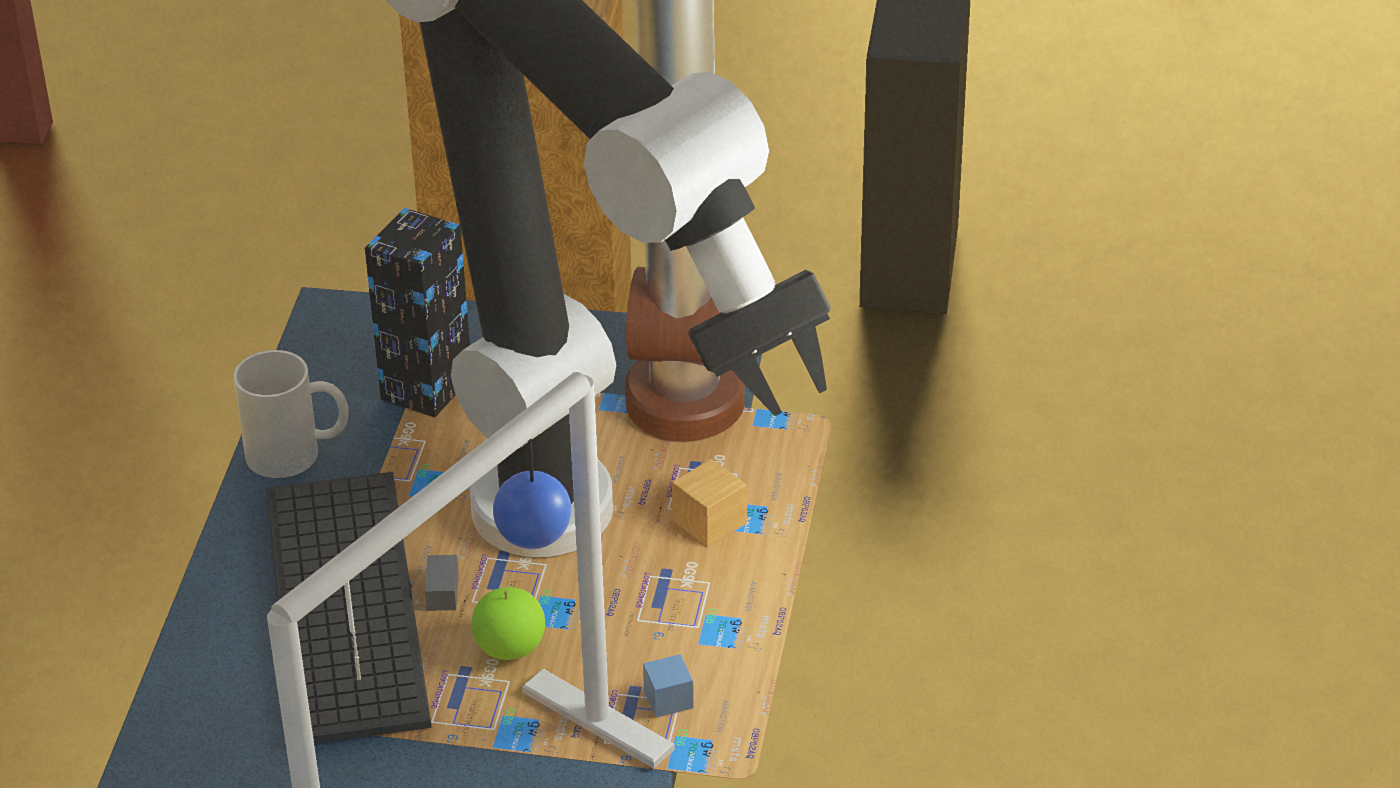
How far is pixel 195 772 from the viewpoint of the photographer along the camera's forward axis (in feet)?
8.779

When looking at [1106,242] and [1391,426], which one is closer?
[1391,426]

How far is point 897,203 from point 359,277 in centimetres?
85.8

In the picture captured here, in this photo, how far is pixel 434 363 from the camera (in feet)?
9.917

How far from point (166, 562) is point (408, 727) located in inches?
55.88

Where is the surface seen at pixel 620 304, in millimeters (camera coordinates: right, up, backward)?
(-119, 134, -4360)

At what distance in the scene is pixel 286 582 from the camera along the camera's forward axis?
2845 millimetres

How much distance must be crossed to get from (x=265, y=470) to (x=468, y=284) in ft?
4.448

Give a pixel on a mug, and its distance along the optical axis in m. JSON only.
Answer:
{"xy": [281, 413], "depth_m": 2.939}

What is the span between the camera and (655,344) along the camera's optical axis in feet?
9.722

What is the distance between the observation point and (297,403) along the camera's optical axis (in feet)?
9.661

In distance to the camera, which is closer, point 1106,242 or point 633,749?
point 633,749

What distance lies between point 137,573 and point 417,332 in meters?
1.183

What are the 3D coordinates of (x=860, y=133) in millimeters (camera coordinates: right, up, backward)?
(266, 432, -4830)

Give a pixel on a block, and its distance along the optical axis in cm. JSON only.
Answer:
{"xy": [441, 582], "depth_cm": 282.9}

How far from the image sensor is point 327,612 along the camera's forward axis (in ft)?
9.239

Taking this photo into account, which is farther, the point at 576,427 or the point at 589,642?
the point at 589,642

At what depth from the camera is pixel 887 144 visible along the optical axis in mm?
4264

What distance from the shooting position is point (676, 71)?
2.749 metres
